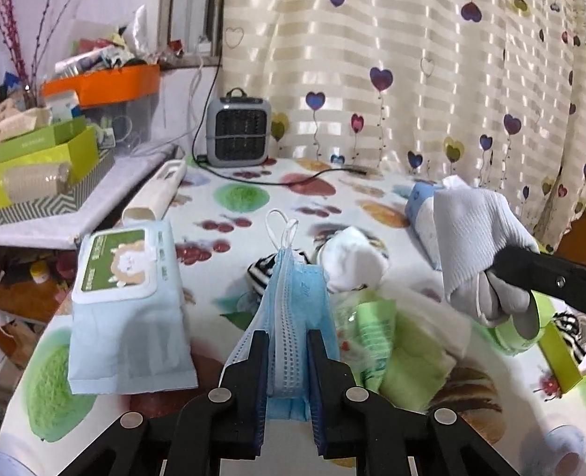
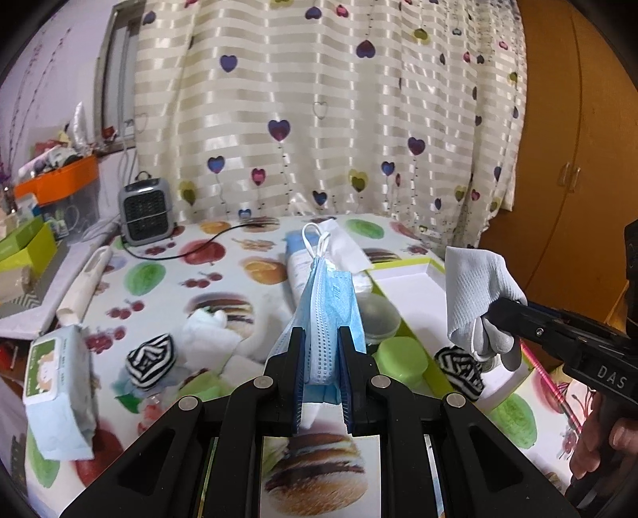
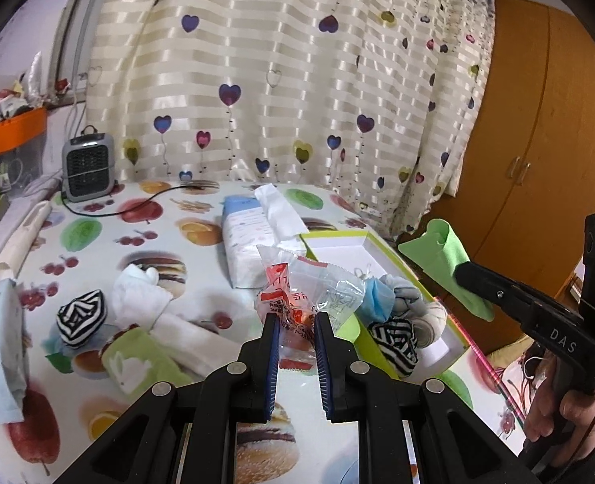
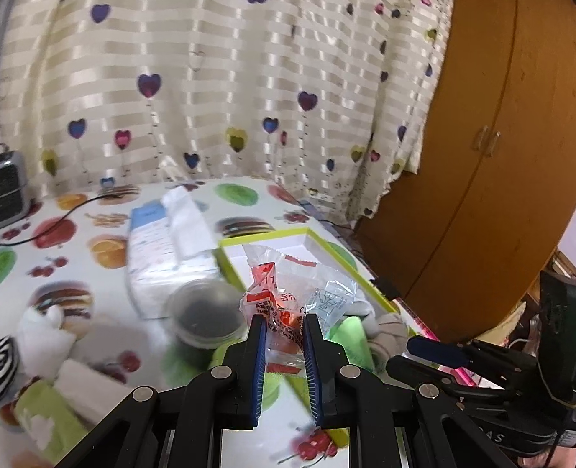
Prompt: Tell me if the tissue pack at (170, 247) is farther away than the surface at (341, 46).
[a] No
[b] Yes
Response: a

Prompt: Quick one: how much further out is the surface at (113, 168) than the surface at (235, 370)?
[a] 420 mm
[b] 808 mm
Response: a

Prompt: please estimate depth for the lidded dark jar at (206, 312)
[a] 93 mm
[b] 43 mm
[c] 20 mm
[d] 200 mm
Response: d

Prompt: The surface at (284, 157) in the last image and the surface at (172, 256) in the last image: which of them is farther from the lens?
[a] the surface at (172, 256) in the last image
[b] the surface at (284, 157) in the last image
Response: b

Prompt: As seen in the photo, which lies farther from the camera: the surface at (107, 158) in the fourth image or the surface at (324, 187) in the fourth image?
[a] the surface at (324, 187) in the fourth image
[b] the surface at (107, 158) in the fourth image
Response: a

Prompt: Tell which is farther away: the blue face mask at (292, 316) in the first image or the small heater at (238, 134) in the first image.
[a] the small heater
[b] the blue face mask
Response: a

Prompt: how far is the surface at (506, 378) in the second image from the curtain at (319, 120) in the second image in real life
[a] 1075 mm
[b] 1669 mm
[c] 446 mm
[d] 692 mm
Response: d

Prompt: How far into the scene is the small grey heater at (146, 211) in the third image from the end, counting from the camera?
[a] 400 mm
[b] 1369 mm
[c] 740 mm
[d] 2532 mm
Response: a

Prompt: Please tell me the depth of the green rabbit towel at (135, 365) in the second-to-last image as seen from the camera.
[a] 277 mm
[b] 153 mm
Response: b

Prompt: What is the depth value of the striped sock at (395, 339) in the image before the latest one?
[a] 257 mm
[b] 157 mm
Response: a

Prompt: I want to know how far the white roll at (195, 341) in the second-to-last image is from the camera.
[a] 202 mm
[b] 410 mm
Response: a

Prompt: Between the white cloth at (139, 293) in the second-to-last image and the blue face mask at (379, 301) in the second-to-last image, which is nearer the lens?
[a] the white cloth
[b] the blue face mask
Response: a

